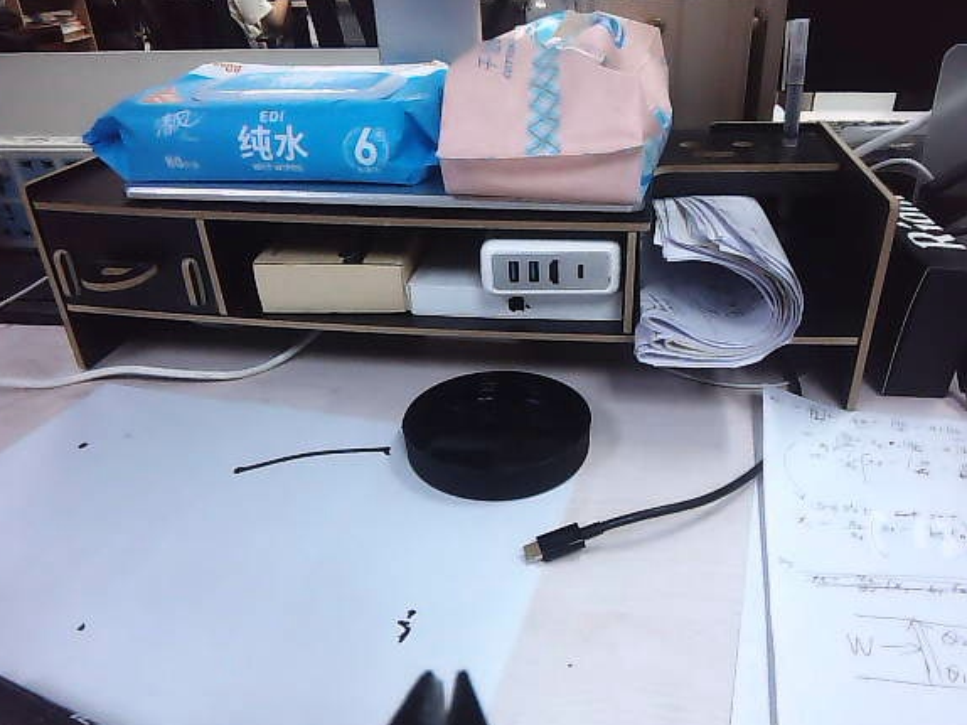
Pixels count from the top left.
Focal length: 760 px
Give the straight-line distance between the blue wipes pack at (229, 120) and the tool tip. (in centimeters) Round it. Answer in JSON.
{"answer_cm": 40}
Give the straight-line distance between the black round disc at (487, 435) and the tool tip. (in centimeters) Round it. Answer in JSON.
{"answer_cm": 30}
